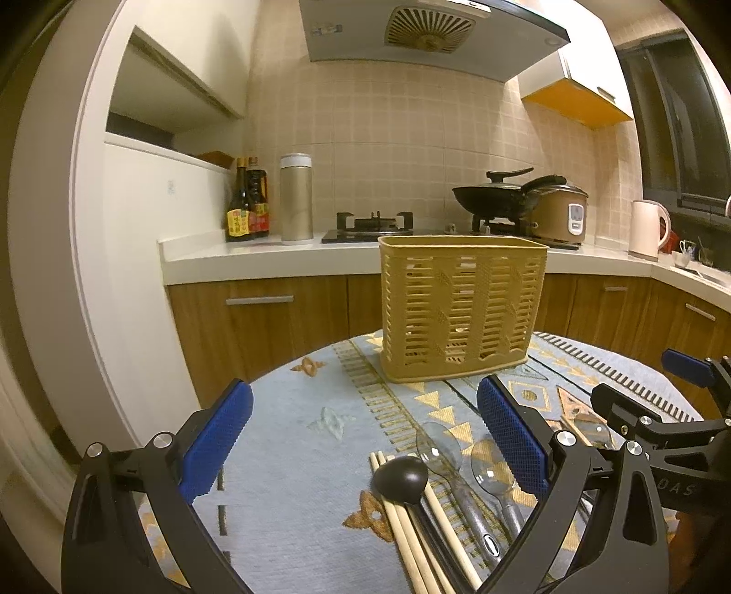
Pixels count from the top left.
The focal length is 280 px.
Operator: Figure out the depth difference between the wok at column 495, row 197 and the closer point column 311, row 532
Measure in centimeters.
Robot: approximately 59.5 cm
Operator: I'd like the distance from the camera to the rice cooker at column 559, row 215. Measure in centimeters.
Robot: approximately 86.8 cm
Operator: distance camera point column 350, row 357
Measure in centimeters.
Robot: approximately 34.2 cm
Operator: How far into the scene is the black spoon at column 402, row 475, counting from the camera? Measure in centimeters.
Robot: approximately 16.0 cm
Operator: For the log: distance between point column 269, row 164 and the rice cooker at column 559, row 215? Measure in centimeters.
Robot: approximately 115.6 cm
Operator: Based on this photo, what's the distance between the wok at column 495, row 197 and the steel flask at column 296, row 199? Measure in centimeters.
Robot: approximately 56.8 cm
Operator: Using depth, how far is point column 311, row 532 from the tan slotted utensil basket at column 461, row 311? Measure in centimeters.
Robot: approximately 23.1 cm
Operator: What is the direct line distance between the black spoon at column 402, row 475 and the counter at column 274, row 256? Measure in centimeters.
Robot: approximately 43.6 cm
